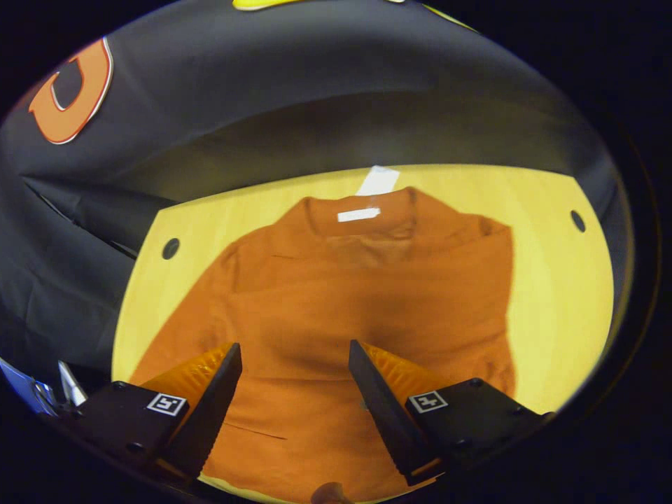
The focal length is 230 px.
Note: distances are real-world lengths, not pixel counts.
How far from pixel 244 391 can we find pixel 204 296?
0.173 m

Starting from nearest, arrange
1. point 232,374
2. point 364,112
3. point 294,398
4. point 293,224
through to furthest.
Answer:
point 232,374
point 294,398
point 364,112
point 293,224

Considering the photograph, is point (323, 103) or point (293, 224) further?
point (293, 224)

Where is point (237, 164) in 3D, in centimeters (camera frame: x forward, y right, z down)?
(33.2, -16.1, -17.4)

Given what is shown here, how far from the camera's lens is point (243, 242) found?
0.333m

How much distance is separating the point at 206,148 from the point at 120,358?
1.900 ft

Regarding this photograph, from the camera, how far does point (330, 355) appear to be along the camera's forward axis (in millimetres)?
217

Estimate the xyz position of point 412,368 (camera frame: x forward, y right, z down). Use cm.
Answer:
(10.6, 4.6, 7.2)

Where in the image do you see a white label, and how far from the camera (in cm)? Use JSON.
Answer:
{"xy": [358, 213], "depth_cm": 33.0}

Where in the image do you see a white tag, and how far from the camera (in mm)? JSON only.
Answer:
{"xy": [378, 180], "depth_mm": 365}

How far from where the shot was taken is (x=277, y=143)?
11.65 inches

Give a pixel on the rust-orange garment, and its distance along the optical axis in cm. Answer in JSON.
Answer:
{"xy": [349, 300], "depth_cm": 25.4}

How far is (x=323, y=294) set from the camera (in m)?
0.264

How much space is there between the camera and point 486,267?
238mm

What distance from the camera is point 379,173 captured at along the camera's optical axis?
0.374 meters

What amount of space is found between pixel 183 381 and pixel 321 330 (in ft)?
0.570

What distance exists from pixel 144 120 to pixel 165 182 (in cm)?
18.3

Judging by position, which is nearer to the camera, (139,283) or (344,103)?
(344,103)

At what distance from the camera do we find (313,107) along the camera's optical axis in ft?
0.759

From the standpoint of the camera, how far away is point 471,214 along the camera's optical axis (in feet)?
0.962
